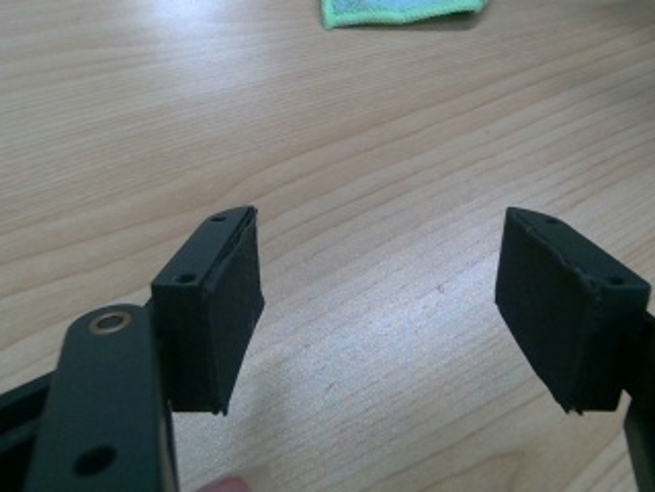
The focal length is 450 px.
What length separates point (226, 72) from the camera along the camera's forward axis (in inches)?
8.17

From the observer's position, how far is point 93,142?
181 mm

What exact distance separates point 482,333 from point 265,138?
114 mm

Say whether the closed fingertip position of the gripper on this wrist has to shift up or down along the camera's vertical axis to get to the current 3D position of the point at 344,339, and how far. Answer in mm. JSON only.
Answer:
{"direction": "down", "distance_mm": 34}

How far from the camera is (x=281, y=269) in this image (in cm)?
15.2

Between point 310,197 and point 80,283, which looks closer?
point 80,283

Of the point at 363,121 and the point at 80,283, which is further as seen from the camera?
the point at 363,121

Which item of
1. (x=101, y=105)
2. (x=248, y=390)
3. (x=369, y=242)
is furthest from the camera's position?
(x=101, y=105)

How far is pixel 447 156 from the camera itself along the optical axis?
0.184m

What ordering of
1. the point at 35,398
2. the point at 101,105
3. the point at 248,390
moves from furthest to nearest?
the point at 101,105, the point at 248,390, the point at 35,398

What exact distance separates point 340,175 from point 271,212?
32mm

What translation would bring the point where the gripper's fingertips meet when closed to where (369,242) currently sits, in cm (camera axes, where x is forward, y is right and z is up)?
(5.2, 0.4, -0.3)

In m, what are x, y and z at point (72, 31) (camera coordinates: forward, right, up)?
(0.220, -0.123, 0.103)

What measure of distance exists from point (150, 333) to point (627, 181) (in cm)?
19.4

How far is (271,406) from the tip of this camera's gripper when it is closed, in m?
0.061

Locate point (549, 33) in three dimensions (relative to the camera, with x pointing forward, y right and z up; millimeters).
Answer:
(239, 123, 118)

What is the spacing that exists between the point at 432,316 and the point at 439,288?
0.011 meters

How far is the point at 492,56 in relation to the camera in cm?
22.4

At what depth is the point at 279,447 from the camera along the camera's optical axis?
0.122m

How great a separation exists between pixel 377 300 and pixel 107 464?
0.339ft

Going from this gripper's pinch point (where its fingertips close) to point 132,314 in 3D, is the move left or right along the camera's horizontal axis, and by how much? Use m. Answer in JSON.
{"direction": "left", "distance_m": 0.044}

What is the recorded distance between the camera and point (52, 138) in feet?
0.594

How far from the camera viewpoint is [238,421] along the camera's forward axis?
0.411 ft

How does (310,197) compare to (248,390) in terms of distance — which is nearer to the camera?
(248,390)

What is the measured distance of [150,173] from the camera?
0.569ft

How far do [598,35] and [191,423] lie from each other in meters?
0.278

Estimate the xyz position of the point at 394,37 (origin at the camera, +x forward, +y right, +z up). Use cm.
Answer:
(22.9, 3.5, 10.8)
